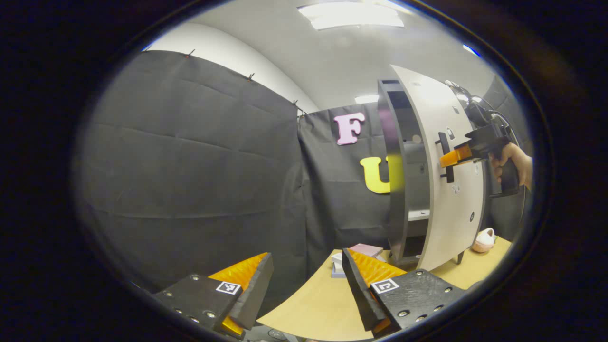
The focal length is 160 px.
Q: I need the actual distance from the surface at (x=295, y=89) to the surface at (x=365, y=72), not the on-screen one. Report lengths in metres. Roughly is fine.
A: The estimated distance from the surface at (x=365, y=72) to the surface at (x=295, y=89) is 1.4 m.
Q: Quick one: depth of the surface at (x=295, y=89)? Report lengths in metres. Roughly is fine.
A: The camera sees the surface at (x=295, y=89) at a depth of 2.5 m.
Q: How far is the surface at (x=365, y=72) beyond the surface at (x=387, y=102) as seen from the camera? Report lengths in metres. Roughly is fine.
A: The depth of the surface at (x=365, y=72) exceeds that of the surface at (x=387, y=102) by 1.6 m.
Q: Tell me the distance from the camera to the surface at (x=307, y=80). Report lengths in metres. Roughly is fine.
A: From where the picture was taken, the surface at (x=307, y=80) is about 2.5 m away.
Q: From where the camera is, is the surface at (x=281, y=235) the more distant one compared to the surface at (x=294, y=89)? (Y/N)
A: N.
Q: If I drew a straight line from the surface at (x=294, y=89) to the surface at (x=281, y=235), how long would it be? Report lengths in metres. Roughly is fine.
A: A straight line from the surface at (x=294, y=89) to the surface at (x=281, y=235) would be 2.7 m long.
